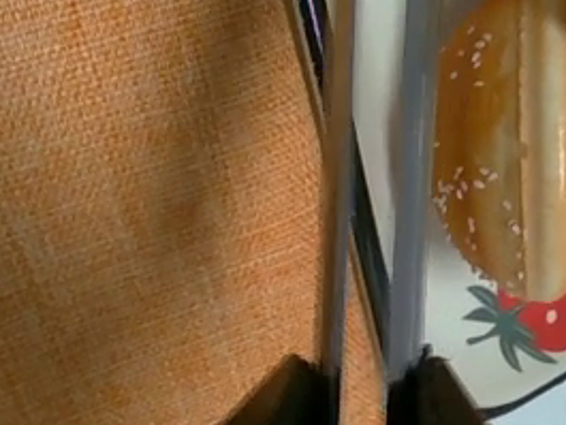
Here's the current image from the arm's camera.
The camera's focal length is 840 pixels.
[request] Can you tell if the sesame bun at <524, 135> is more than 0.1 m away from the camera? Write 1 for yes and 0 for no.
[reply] 1
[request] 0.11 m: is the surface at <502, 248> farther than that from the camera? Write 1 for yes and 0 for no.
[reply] 1
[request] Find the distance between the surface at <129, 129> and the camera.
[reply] approximately 0.193 m
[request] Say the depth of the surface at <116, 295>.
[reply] approximately 0.206 m
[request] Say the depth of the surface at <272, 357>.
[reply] approximately 0.226 m
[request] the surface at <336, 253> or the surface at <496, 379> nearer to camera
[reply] the surface at <336, 253>
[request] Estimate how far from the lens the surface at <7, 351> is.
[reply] approximately 0.202 m
